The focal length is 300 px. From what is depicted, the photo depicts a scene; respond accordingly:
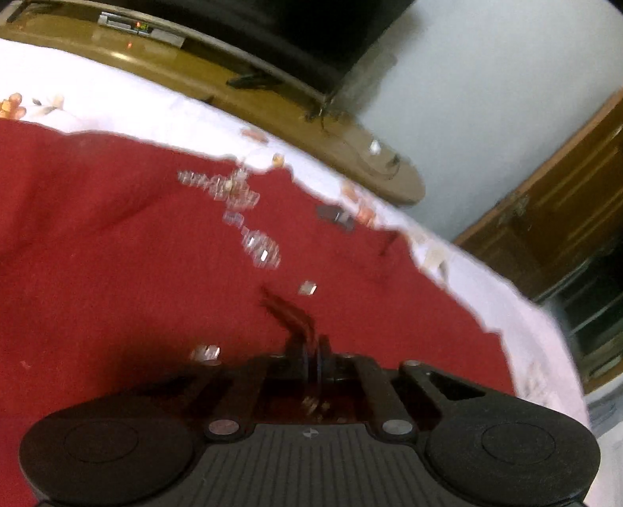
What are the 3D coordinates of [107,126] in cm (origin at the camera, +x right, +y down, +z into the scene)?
(-14.0, -9.0, 15.9)

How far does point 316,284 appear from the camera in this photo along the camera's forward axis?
186 mm

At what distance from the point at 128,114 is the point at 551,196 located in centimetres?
148.3

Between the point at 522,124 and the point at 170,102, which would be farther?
the point at 522,124

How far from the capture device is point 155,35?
0.50 metres

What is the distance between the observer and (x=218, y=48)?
1.842 ft

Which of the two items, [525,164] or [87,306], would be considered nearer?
[87,306]

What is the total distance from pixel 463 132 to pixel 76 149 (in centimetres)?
121.2

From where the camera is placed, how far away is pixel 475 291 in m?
0.39

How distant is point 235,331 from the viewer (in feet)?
0.45

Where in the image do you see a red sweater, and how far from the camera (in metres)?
(112, 254), 0.119 metres

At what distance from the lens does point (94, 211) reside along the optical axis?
122mm

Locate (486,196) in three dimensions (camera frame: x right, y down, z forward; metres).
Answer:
(0.818, -0.275, 1.221)

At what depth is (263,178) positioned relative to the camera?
0.23 metres

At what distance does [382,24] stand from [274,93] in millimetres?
316

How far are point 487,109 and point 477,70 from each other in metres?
0.17

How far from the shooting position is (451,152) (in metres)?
1.07

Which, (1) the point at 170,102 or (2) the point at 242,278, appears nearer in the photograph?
(2) the point at 242,278
